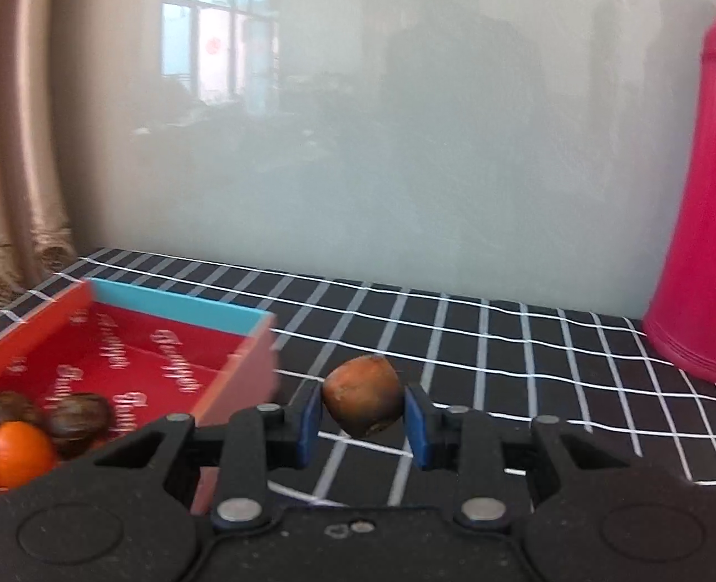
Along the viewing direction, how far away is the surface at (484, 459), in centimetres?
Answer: The distance between the lens and the surface at (484, 459) is 7.1 cm.
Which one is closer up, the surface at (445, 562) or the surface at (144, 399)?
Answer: Of the surface at (445, 562) and the surface at (144, 399), nearest the camera position is the surface at (445, 562).
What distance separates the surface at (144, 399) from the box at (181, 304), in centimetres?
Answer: The distance of the surface at (144, 399) from the box at (181, 304) is about 7.1 cm.
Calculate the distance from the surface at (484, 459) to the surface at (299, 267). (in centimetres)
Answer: In the real scene, the surface at (484, 459) and the surface at (299, 267) are separated by 41.4 cm, point to point.
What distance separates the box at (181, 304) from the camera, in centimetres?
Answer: Along the camera's viewing axis, the box at (181, 304) is 26.6 cm out.
